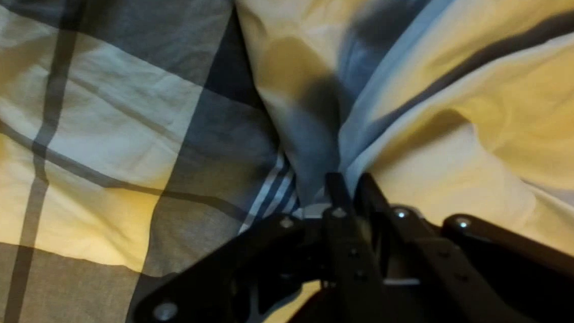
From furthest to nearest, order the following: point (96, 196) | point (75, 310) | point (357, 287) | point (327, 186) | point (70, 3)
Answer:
point (75, 310)
point (96, 196)
point (70, 3)
point (327, 186)
point (357, 287)

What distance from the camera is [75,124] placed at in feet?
0.704

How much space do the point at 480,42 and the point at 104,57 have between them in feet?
0.620

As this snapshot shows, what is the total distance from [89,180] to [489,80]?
230 mm

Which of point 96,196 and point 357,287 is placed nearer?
point 357,287

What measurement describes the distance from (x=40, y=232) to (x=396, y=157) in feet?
0.769

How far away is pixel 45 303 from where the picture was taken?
275mm

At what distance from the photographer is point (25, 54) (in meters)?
0.196

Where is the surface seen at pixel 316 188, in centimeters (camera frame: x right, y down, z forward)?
(1.9, 1.7, 23.4)

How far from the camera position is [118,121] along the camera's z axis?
0.217 metres

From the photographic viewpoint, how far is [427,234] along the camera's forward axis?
0.116 metres

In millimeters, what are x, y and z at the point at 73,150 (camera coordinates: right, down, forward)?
(-129, -7, 221)

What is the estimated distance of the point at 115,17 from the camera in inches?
7.66

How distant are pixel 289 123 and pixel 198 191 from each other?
7.8cm

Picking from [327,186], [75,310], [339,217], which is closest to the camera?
[339,217]

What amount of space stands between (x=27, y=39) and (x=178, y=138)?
0.305ft

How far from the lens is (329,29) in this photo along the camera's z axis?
0.653 feet

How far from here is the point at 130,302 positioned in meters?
0.286

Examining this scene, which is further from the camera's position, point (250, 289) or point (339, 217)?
point (339, 217)

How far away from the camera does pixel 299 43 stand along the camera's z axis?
0.199 metres

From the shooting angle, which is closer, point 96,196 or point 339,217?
point 339,217

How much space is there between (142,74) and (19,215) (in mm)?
131

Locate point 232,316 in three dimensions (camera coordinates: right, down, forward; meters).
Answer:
(-0.013, 0.037, 0.089)
